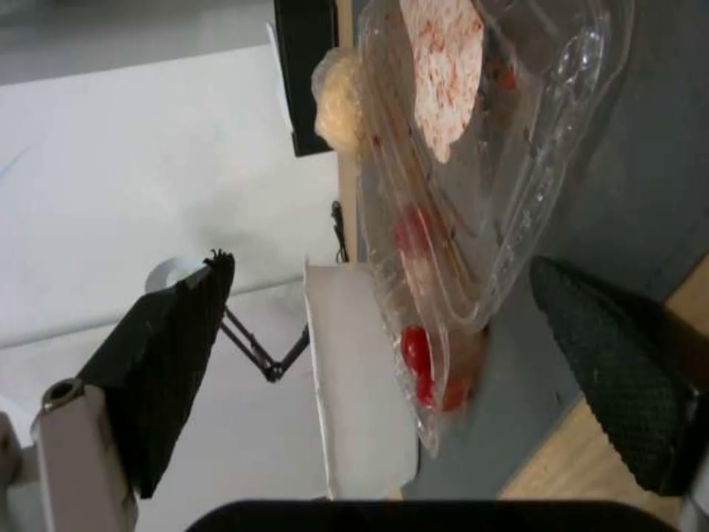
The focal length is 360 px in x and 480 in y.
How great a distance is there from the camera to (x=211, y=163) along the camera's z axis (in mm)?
821

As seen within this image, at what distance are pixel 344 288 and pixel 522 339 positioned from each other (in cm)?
22.3

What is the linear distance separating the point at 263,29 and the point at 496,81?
0.711 m

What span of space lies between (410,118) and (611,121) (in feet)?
0.405

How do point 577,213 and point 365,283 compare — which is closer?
point 577,213

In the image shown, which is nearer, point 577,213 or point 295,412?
point 577,213

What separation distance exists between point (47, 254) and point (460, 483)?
104.0 cm

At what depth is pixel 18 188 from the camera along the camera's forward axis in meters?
0.761

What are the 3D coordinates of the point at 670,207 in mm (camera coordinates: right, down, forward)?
(75, -10, 85)

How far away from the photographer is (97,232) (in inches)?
34.12

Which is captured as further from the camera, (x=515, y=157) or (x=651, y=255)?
(x=515, y=157)

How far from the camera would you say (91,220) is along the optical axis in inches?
33.22

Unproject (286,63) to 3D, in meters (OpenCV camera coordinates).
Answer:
(-0.111, -0.242, 0.576)

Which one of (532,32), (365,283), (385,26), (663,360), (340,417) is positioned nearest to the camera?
(663,360)

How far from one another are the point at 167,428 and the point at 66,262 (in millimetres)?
1065

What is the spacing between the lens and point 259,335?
3.701 ft

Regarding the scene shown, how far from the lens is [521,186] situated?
12.4 cm

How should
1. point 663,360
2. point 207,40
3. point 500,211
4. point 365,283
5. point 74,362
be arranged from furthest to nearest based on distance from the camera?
point 74,362 > point 207,40 > point 365,283 > point 500,211 > point 663,360

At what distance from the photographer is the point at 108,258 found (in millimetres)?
924

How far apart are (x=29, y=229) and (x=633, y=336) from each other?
3.609 feet

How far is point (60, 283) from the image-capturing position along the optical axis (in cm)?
93.7

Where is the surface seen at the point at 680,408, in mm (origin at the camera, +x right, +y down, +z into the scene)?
(62, 21, 69)

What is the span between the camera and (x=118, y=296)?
1.011 m
